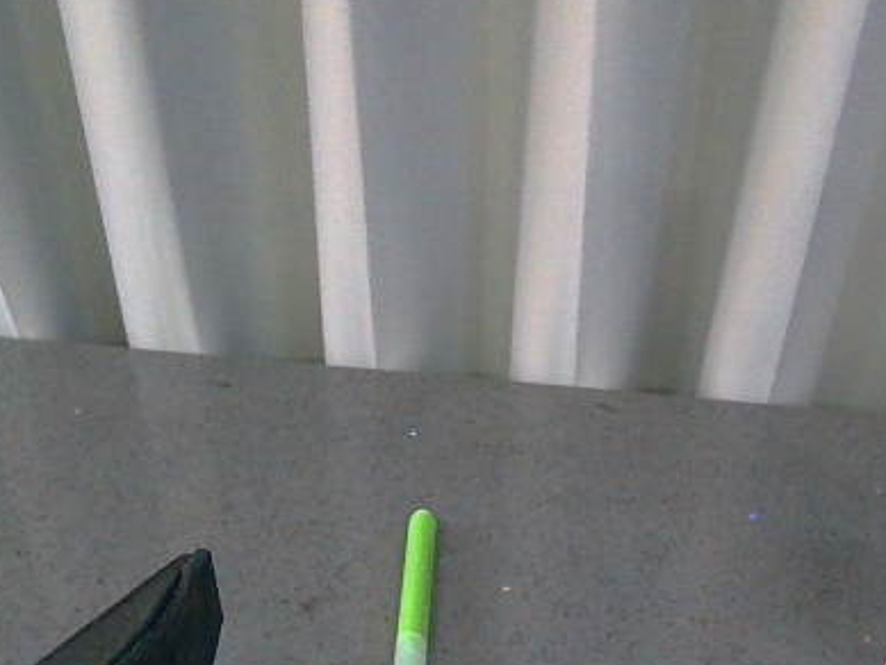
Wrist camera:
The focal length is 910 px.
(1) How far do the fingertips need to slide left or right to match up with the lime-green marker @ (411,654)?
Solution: left: 5 centimetres
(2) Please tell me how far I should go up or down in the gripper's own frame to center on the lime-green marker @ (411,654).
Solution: down: 26 centimetres
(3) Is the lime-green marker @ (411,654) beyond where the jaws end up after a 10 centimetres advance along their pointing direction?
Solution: yes
